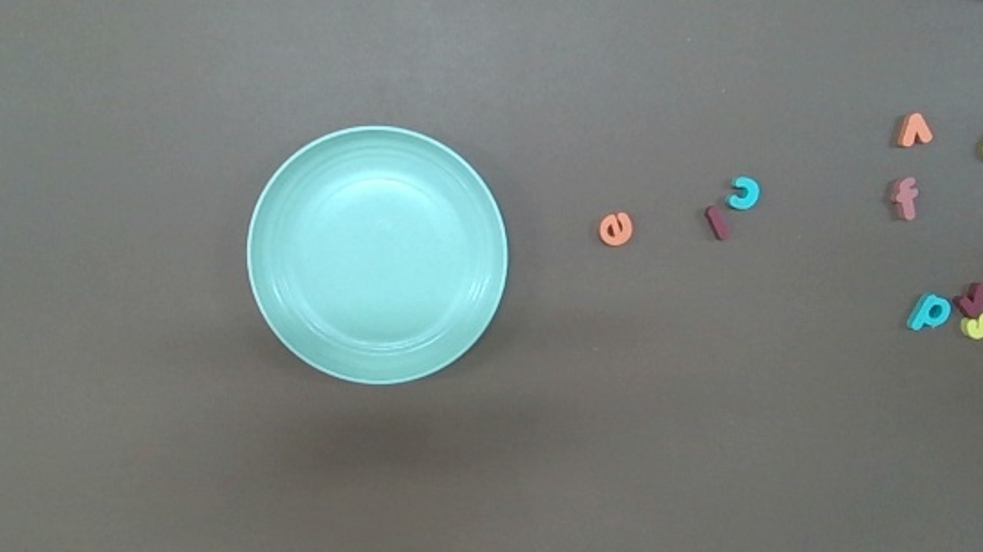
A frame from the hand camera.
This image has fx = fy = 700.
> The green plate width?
19.9 cm
